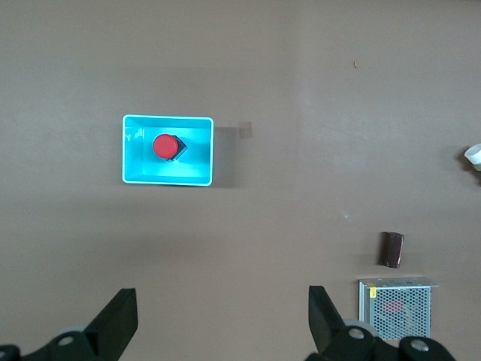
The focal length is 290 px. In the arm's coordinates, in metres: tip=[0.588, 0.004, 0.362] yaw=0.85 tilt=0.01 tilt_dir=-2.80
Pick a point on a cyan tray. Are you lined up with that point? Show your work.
Cyan tray: pixel (197, 150)
Going straight down, the gripper lands at: (239, 201)
Offset right in the picture ~ -0.076 m
Offset up in the picture ~ 0.093 m
Picture right, in the arm's axes = (cos(yaw), sin(yaw)) = (cos(0.85), sin(0.85)) = (0.660, 0.751)
Picture up, in the arm's axes = (-sin(yaw), cos(yaw)) = (-0.751, 0.660)
Move = offset right * picture right + offset up * picture up = -0.076 * (0.660, 0.751) + 0.093 * (-0.751, 0.660) = (-0.120, 0.004) m
Goal = tip + move = (0.588, 0.004) + (-0.120, 0.004) = (0.468, 0.008) m
Length of the move = sqrt((-0.120)**2 + 0.004**2) = 0.120 m
Lined up (within 0.02 m)? 0.120 >= 0.02, so no
